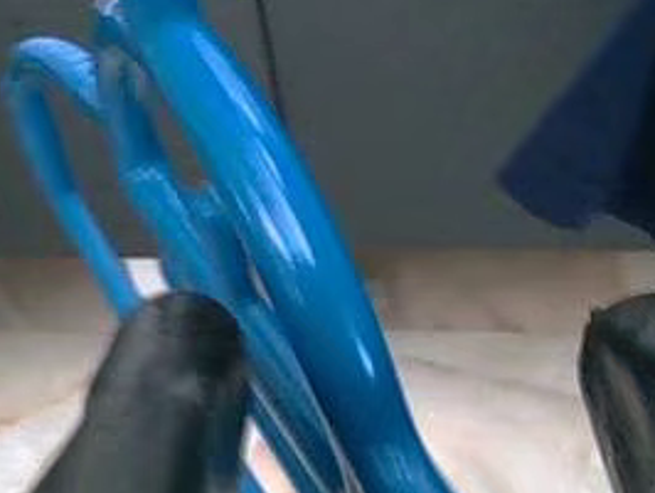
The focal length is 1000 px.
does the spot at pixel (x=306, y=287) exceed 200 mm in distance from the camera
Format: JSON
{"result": false}
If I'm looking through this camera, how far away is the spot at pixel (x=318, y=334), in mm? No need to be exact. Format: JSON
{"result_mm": 99}
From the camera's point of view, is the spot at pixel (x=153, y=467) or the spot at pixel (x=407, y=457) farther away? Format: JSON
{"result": "spot at pixel (x=407, y=457)"}
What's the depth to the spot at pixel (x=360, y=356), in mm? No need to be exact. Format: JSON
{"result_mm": 98}
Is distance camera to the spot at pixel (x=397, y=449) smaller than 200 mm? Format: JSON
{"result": true}
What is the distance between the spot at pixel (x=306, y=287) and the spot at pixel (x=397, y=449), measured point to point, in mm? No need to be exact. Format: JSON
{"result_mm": 19}
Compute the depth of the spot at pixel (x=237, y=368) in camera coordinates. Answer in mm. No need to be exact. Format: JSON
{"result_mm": 98}
